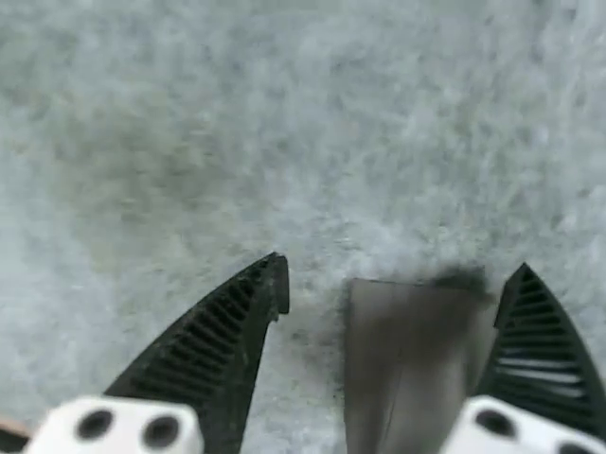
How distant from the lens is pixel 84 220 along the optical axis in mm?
122

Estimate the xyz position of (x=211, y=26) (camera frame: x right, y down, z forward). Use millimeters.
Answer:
(-19, -43, 95)

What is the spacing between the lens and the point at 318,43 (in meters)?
0.10

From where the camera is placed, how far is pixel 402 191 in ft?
0.37

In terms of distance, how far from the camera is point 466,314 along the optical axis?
12.2 cm

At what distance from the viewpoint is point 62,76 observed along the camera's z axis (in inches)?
4.02

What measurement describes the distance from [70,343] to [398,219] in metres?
0.12

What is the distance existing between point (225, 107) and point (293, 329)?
73 millimetres

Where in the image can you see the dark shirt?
(407,370)

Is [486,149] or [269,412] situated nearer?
[486,149]

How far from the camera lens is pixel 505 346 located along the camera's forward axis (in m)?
0.09

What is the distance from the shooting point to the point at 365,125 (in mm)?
103

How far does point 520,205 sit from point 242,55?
79 millimetres

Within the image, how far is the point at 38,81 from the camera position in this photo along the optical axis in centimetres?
10.3

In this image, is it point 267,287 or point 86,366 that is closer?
point 267,287

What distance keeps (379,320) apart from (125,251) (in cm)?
7.7

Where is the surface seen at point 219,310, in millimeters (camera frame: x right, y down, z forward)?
(-19, 22, 105)

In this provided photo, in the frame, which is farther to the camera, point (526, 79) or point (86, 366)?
point (86, 366)
